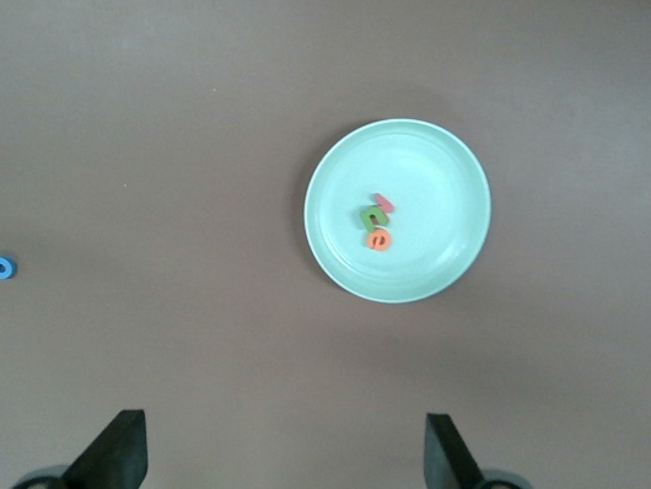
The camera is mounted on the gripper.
Estimate how far from the lens the spot at pixel [87, 471] is. 4 inches
distance from camera to the spot at pixel [510, 199]? 21 inches
what depth is the spot at pixel [644, 296] at 22 inches
